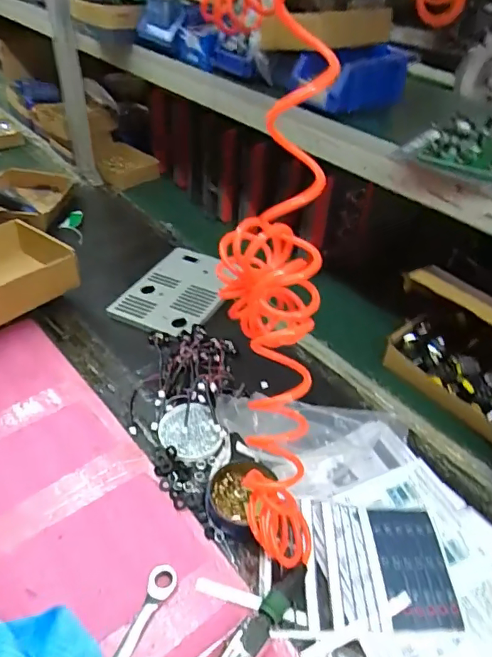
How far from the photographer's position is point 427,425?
2.679 feet

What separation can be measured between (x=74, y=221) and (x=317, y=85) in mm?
983

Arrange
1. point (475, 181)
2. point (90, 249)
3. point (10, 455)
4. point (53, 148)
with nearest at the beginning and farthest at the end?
point (475, 181), point (10, 455), point (90, 249), point (53, 148)

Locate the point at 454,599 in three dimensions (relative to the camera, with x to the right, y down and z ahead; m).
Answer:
(0.251, 0.326, 0.590)

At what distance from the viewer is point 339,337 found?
1.001m

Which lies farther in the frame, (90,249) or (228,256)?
(90,249)

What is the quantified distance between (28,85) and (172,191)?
3.457 ft

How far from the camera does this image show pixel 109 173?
61.57 inches

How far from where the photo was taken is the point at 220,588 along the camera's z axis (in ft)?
1.926

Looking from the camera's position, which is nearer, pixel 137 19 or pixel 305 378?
pixel 305 378

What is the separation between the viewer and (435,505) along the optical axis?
2.266ft

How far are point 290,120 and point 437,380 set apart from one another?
47.8 cm

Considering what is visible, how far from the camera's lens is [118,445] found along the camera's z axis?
2.431 ft

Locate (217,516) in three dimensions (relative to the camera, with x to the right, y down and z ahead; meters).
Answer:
(-0.039, 0.253, 0.660)

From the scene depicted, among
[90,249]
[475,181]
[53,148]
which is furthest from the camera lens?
[53,148]

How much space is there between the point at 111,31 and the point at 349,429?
990mm

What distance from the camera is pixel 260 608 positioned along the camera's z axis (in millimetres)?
553

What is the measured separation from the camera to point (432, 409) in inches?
32.28

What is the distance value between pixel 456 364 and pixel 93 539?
626 mm

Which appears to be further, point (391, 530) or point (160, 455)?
point (160, 455)

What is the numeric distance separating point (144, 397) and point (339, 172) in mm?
518

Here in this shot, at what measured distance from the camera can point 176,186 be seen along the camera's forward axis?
1.545m

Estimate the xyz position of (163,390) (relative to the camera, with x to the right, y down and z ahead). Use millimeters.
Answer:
(-137, 104, 815)
